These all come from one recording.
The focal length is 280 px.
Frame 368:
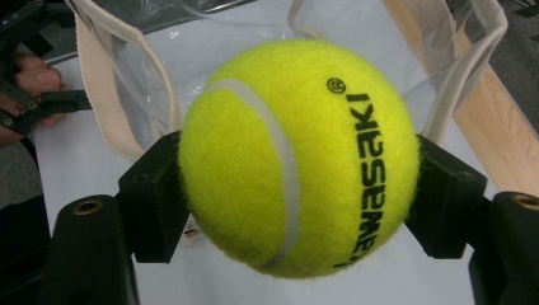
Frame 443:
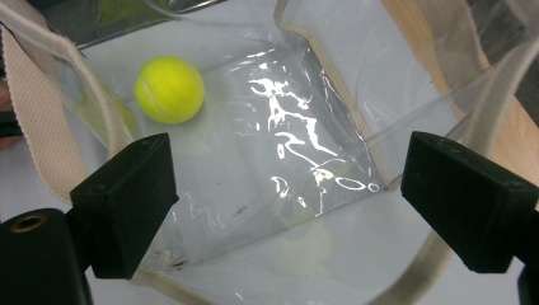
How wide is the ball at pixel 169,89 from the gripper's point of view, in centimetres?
About 6.4 cm, judging by the image.
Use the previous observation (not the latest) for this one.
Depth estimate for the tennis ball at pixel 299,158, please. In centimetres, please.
Somewhere near 6.0 cm.
